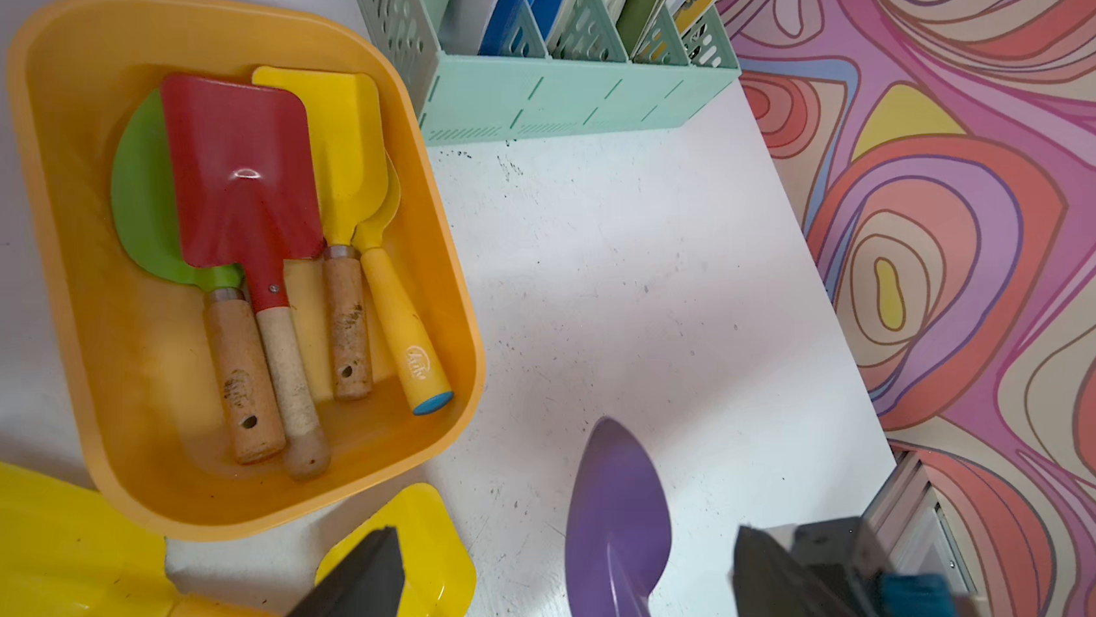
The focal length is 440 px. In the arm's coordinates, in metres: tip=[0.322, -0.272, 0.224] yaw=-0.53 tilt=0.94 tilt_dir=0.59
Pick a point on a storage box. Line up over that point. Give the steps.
Storage box: at (59, 229)
Going straight down, the gripper lands at: (393, 507)
Error right in the picture ≈ -0.152 m
Error up in the picture ≈ 0.106 m
Picture right, in the arm's axes = (cos(yaw), sin(yaw)) = (cos(-0.53), sin(-0.53)) = (0.863, -0.506)
Picture up, in the arm's axes = (-sin(yaw), cos(yaw)) = (0.506, 0.863)
Move = error right × picture right + error up × picture up = -0.152 × (0.863, -0.506) + 0.106 × (0.506, 0.863) = (-0.078, 0.168) m
Target = tip + move = (0.322, -0.272) + (-0.078, 0.168) = (0.244, -0.104) m
Distance to move = √((-0.078)² + 0.168²) = 0.185 m
Lined up to begin with (within 0.02 m)? 0.185 ≥ 0.02, so no
